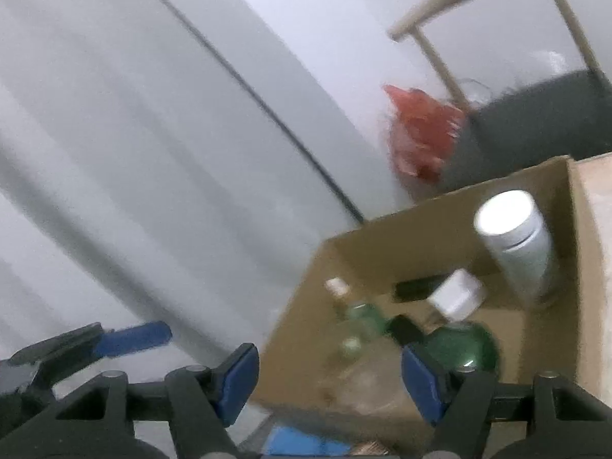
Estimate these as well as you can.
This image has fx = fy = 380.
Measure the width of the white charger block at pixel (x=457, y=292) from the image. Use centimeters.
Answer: 5.2 centimeters
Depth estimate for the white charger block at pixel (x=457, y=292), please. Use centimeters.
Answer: 36.9 centimeters
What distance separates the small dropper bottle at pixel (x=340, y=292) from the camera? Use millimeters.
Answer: 407 millimeters
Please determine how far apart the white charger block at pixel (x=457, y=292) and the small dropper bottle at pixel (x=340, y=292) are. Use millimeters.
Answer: 124 millimeters
